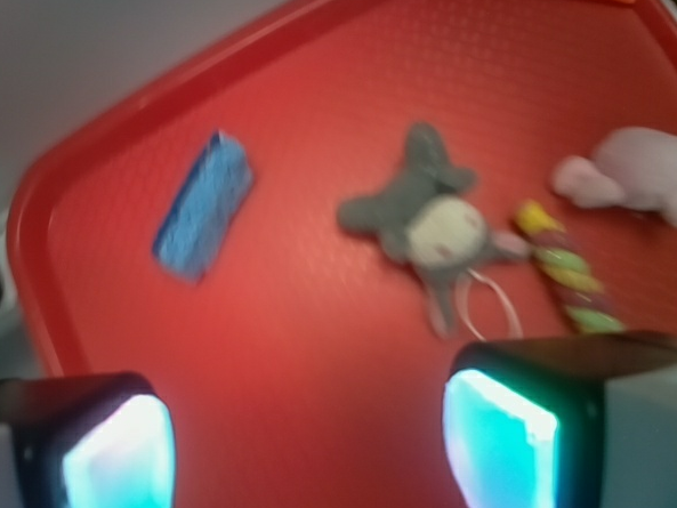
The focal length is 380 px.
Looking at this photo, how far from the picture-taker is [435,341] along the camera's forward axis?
0.186 metres

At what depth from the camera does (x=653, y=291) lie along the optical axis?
184mm

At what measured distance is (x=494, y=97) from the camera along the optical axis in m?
0.203

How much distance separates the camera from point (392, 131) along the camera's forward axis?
0.202m

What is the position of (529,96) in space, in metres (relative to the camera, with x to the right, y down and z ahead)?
(0.102, -0.084, 0.203)

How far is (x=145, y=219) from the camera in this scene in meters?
0.200

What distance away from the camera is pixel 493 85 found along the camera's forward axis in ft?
0.669

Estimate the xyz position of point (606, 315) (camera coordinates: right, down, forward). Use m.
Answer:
(0.125, 0.028, 0.174)

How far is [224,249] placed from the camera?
0.642 feet

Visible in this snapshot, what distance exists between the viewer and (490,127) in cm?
20.1

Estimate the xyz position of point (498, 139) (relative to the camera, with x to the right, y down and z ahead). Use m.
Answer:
(0.083, -0.059, 0.199)

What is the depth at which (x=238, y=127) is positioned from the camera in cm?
20.5
